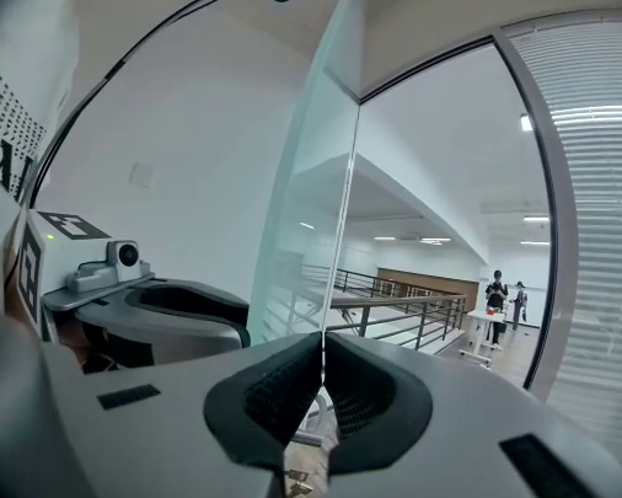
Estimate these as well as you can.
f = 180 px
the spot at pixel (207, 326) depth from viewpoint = 10 centimetres.
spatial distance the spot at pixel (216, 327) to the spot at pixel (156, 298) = 7 centimetres.
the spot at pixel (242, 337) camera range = 10 centimetres.
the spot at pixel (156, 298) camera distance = 12 centimetres.
